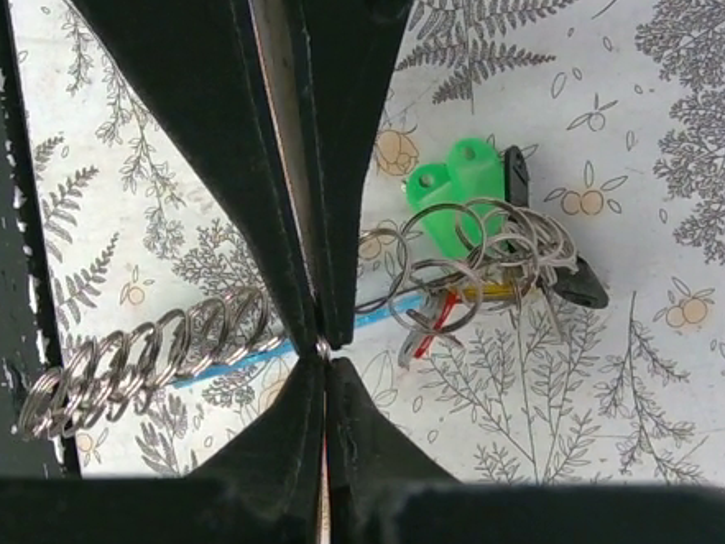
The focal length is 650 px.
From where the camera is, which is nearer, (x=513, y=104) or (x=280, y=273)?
(x=280, y=273)

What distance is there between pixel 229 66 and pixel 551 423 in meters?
0.23

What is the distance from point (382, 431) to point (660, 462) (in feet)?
0.72

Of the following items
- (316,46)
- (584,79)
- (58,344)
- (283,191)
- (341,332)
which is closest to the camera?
(316,46)

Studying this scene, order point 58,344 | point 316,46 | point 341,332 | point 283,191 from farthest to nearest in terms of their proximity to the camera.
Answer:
1. point 58,344
2. point 341,332
3. point 283,191
4. point 316,46

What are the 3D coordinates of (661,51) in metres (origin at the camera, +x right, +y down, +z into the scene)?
(0.114, -0.084, 0.253)

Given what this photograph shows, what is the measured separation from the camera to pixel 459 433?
0.899 feet

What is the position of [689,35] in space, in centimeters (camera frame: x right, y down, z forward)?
(12.4, -9.0, 25.2)

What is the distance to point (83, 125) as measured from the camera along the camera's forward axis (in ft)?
0.87

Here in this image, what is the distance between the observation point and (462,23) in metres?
0.25

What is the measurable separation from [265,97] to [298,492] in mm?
55

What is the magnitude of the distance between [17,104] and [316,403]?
0.746ft

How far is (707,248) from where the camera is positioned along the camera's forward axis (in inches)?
10.27

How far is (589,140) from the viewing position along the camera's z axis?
25.8 centimetres

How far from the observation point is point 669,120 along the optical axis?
0.26 metres

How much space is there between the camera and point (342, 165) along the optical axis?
0.10m

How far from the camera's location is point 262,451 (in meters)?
0.09

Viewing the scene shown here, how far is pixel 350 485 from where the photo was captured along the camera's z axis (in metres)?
0.07

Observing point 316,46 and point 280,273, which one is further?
point 280,273

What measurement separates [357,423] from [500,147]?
0.606ft

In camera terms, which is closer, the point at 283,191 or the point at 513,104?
the point at 283,191

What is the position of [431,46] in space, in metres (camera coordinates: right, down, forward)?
(0.027, -0.088, 0.256)

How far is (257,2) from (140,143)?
19.8cm
